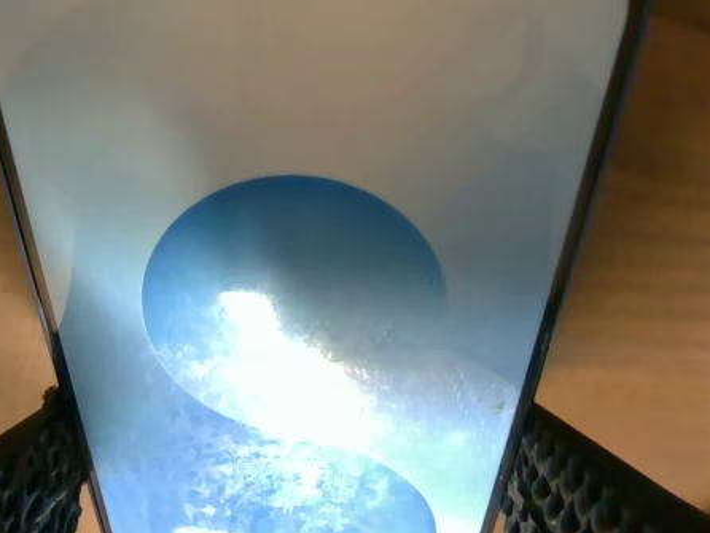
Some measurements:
From the look of it, the phone seen at (x=301, y=136) is 6.3 centimetres from the camera.
The planar move that aligns the end effector with the phone seen at (x=301, y=136) is 0.2 centimetres right and 5.7 centimetres up.
